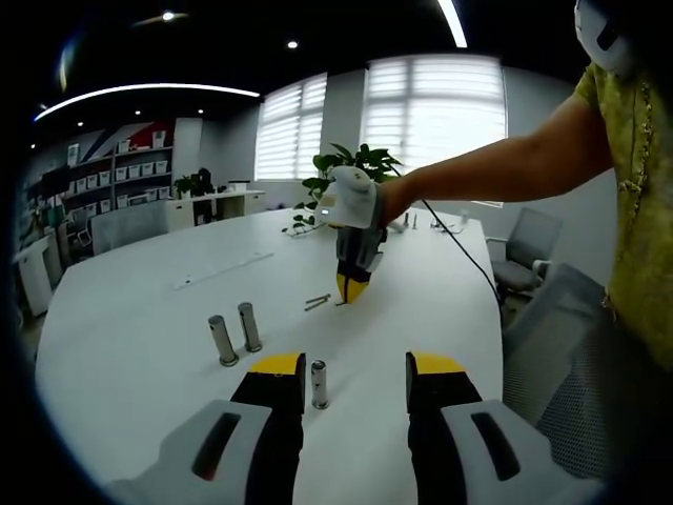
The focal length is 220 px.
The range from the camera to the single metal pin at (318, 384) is 172 mm.
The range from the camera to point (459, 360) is 251 mm.
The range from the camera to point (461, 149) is 1894 mm.
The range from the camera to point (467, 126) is 1779 mm.
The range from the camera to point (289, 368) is 90 mm.
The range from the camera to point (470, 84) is 1585 mm.
